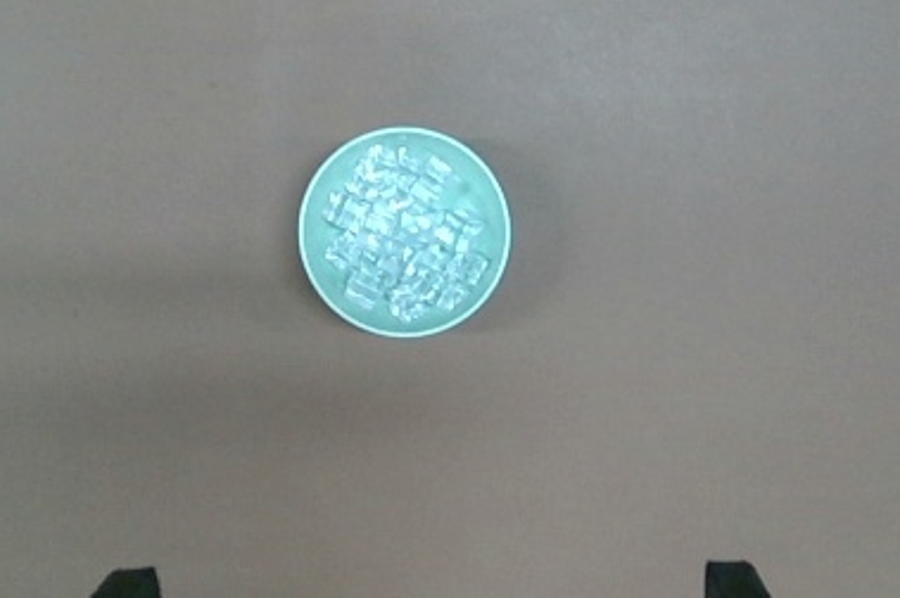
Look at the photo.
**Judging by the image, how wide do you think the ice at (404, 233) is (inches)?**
3.8

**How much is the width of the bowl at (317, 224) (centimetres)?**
13.8

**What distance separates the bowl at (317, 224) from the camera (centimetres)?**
60.3

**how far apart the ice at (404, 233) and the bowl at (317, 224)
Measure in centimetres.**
5.9

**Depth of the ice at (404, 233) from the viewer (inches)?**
24.4

